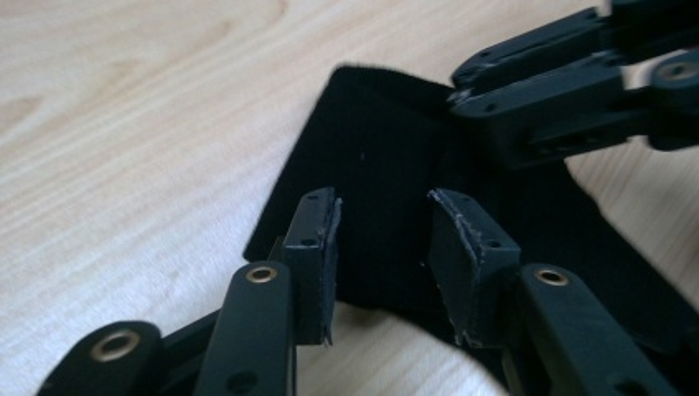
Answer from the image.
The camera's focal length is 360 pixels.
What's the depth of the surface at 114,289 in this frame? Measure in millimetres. ~108 mm
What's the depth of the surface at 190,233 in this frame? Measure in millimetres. ~119 mm
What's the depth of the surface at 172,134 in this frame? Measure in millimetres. ~136 mm
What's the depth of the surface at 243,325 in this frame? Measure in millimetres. ~57 mm
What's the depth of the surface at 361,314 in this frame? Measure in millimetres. ~115 mm
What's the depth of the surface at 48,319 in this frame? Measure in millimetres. ~101 mm
